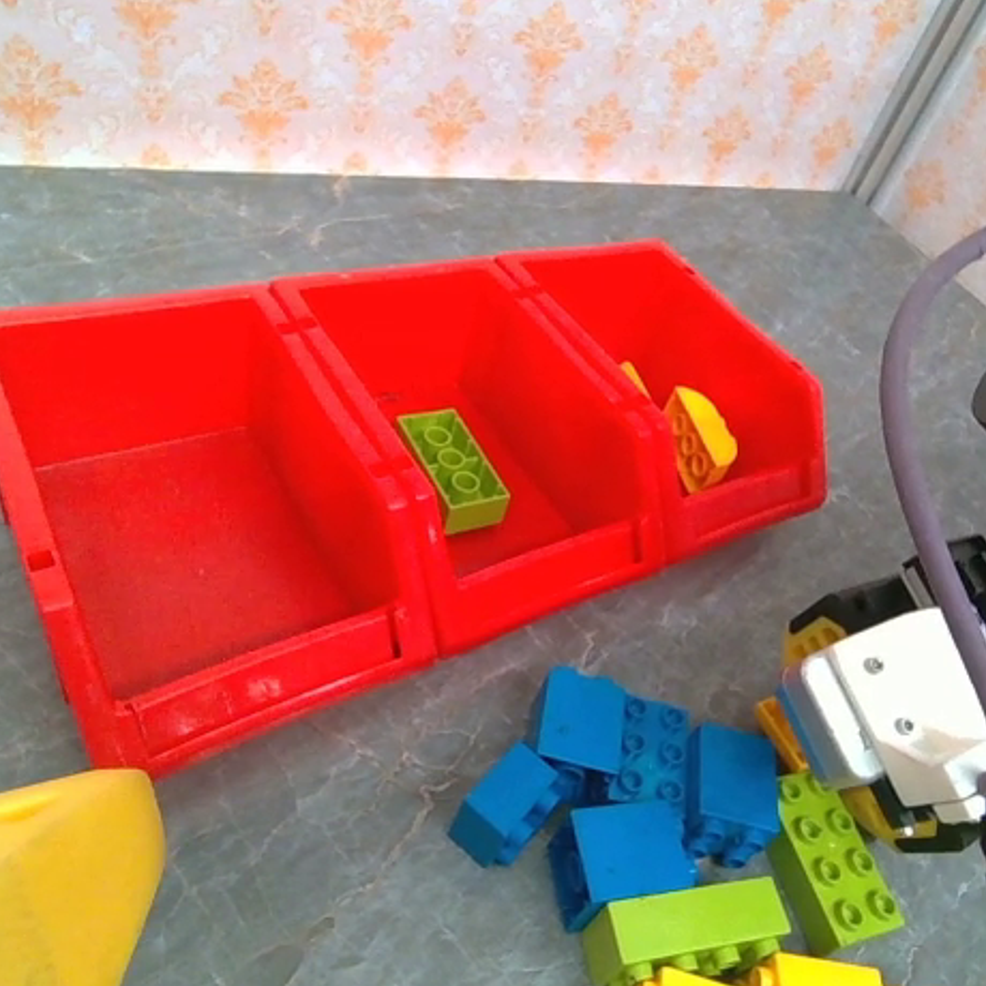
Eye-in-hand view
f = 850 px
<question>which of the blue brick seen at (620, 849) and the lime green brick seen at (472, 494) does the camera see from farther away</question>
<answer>the lime green brick</answer>
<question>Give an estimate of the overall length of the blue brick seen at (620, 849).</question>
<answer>approx. 1.9 inches</answer>
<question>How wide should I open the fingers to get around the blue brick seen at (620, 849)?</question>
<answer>approx. 1.2 inches</answer>
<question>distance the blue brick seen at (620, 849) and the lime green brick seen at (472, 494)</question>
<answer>approx. 6.8 inches</answer>
